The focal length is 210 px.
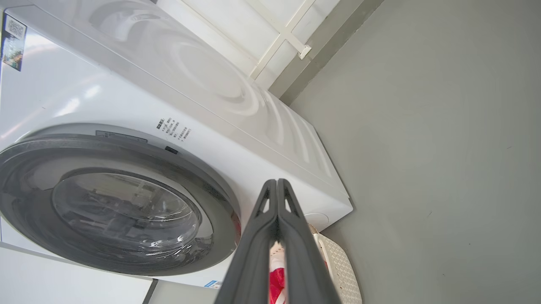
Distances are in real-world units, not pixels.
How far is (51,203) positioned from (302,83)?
109.9cm

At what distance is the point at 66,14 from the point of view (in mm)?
274

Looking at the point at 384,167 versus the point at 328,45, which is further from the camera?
the point at 328,45

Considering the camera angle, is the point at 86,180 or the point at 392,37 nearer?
the point at 86,180

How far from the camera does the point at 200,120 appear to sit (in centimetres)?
34.4

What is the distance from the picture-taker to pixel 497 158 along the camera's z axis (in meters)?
0.38

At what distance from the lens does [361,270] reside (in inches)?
19.34

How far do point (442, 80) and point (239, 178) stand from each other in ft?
1.94

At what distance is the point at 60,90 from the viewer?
289 millimetres

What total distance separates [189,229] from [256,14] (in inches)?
43.05

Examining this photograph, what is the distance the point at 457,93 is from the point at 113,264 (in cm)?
100.1

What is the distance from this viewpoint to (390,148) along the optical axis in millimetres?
575

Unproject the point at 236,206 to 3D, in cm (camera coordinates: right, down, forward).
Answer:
(-7.4, 7.9, 45.2)

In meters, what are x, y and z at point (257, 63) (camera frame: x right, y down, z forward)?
(-0.074, -0.627, 1.206)

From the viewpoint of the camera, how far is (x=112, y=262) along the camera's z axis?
56.2 cm

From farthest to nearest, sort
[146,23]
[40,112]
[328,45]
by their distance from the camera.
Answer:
[328,45], [146,23], [40,112]

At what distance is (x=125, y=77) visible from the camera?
29.1 cm

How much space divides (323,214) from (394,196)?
177mm

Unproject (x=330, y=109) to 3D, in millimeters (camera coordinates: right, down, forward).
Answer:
(254, -255, 877)

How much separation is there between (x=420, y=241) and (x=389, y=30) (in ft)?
2.70

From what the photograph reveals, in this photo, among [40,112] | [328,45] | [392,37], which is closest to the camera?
[40,112]

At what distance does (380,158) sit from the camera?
0.59 metres

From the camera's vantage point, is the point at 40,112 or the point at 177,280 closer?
the point at 40,112
